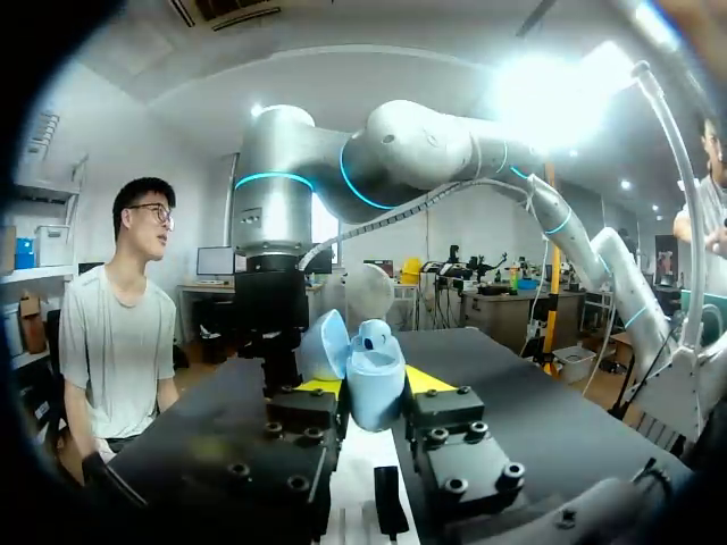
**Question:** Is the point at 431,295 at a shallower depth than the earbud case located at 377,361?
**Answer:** No

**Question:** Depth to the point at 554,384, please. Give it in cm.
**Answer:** 31.4

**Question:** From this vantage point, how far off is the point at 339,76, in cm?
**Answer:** 159.9

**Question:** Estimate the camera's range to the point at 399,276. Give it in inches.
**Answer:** 97.3

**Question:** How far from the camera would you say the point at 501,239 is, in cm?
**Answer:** 279.4

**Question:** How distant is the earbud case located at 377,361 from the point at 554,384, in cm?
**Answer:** 42.5

